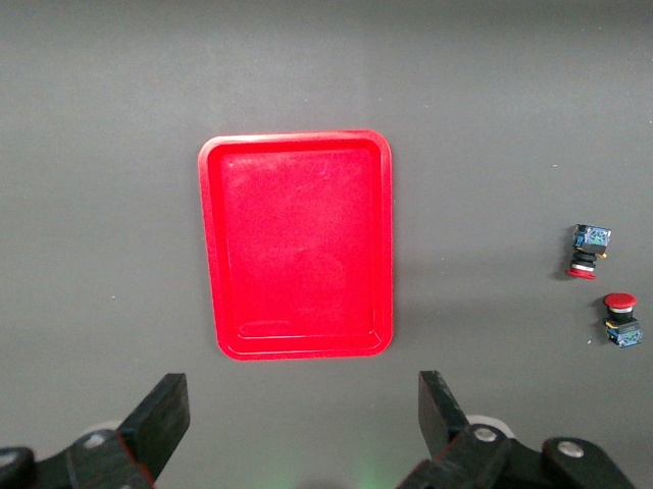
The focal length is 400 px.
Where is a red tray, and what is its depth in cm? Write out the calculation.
Position in the image: (296, 245)
Edges: (293, 134), (304, 359)
Size in pixels = √((304 − 293)² + (359 − 134)²) = 225 px
Actual size ≈ 33.4 cm
Distance from the camera = focal length × actual size / size in pixels = 400 × 33.4 / 225 = 59.4 cm
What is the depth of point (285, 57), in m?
0.54
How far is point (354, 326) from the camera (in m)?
0.62
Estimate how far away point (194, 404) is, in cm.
64.8
